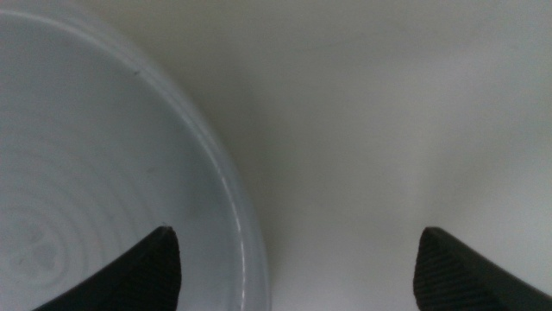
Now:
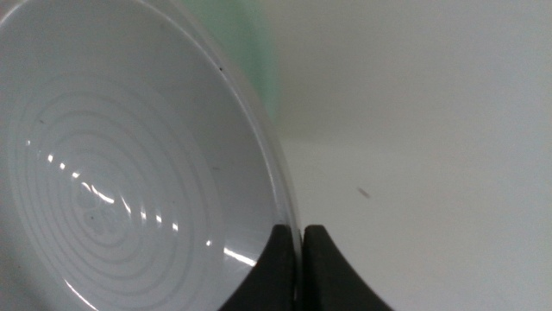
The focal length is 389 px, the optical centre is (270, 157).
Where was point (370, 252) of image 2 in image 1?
out of view
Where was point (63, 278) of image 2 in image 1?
out of view
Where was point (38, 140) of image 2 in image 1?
out of view
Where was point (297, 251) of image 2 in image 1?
on the gripper
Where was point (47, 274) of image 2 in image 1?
out of view
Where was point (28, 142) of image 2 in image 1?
out of view
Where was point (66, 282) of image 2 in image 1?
out of view
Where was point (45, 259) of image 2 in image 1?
out of view
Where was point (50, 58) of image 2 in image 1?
out of view
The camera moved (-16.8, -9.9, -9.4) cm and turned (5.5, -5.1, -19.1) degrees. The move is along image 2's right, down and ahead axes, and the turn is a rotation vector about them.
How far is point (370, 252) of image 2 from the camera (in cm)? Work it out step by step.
In image 1: out of view, so can't triangulate
Estimated depth: about 24.0 cm
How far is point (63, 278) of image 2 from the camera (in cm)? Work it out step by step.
In image 1: out of view, so can't triangulate
Estimated depth: about 15.8 cm
